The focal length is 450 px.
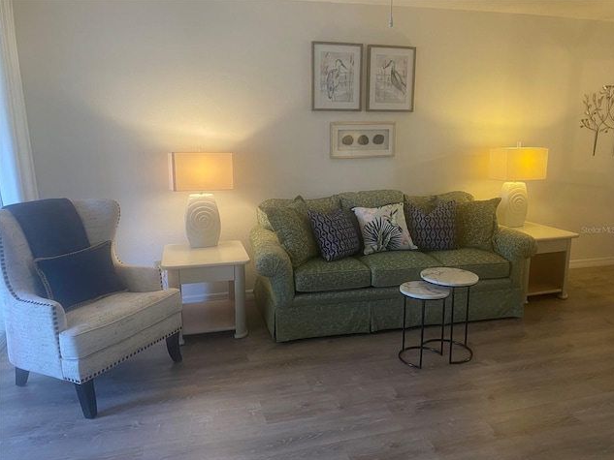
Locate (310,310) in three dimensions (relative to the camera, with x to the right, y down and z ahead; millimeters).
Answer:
(26, 543, 3014)

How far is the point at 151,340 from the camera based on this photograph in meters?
2.54

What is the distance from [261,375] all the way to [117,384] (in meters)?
0.81

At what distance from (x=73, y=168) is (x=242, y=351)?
189 centimetres

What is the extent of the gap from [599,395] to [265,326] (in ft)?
6.84

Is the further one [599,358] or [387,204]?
[387,204]

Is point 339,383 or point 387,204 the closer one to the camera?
point 339,383

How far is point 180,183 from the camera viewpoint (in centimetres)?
311

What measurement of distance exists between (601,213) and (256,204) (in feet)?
11.9

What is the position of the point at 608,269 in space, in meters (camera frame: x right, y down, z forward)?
(3.11, 0.41, 4.61)

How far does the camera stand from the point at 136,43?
3322 millimetres

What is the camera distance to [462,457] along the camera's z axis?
6.40 feet

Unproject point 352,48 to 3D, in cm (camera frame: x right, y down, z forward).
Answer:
(38, -150, 371)

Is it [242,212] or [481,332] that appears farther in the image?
[242,212]

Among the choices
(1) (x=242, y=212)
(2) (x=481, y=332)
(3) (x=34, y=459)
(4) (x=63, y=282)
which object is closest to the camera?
(3) (x=34, y=459)

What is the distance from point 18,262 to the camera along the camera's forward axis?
2.37m

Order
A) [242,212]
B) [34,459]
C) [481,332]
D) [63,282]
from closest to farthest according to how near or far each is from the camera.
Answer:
1. [34,459]
2. [63,282]
3. [481,332]
4. [242,212]

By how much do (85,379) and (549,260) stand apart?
12.1 ft

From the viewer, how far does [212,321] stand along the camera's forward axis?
10.5ft

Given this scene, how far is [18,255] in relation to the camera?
2.38 metres

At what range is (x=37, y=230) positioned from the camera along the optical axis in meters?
2.49

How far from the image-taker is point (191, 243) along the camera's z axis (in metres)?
3.32

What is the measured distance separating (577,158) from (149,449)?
179 inches
